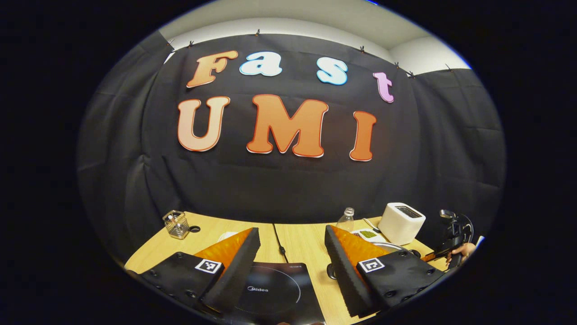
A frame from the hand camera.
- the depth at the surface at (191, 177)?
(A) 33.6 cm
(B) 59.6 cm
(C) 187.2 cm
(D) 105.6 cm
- B
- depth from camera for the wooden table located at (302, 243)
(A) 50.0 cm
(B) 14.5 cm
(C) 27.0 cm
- A
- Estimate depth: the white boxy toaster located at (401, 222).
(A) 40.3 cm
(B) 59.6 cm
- A
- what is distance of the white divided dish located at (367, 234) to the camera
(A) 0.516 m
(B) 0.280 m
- A
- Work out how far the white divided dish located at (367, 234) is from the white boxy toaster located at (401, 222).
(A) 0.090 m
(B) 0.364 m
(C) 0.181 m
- C
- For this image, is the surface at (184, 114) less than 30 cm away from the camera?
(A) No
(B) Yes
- A
